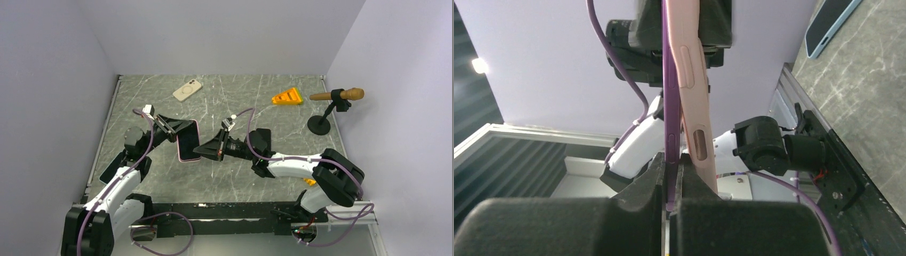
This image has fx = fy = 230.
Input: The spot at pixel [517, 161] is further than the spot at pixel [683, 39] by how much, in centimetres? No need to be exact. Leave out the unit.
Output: 274
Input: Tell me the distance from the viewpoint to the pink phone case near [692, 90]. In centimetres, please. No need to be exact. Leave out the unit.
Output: 10
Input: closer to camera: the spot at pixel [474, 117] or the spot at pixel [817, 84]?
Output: spot at pixel [817, 84]
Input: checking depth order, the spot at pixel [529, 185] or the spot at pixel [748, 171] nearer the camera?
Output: spot at pixel [748, 171]
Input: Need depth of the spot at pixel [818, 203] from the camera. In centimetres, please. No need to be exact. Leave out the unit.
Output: 39
